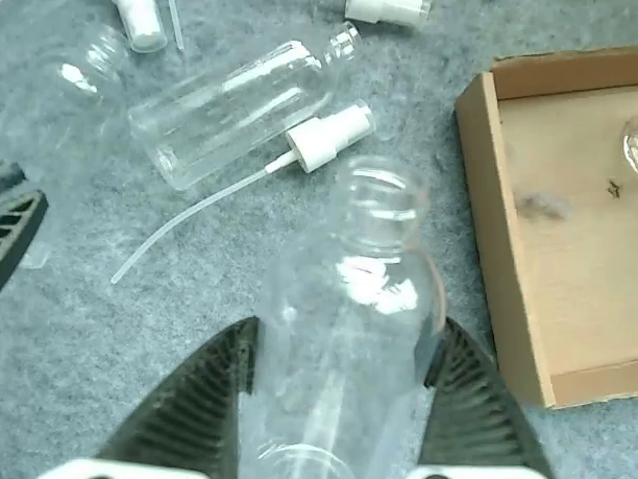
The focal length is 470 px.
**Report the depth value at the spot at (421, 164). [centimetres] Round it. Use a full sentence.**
The spot at (421, 164) sits 25 centimetres from the camera.

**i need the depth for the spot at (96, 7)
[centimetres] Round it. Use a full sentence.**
In this image, the depth of the spot at (96, 7) is roughly 24 centimetres.

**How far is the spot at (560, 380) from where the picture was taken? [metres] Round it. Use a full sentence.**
Relative to the camera, the spot at (560, 380) sits at a depth of 0.23 metres.

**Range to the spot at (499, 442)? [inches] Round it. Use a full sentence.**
The distance between the lens and the spot at (499, 442) is 3 inches.

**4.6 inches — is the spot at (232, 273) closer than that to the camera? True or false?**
false

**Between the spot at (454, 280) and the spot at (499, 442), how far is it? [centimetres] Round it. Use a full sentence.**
The straight-line distance between the spot at (499, 442) and the spot at (454, 280) is 16 centimetres.

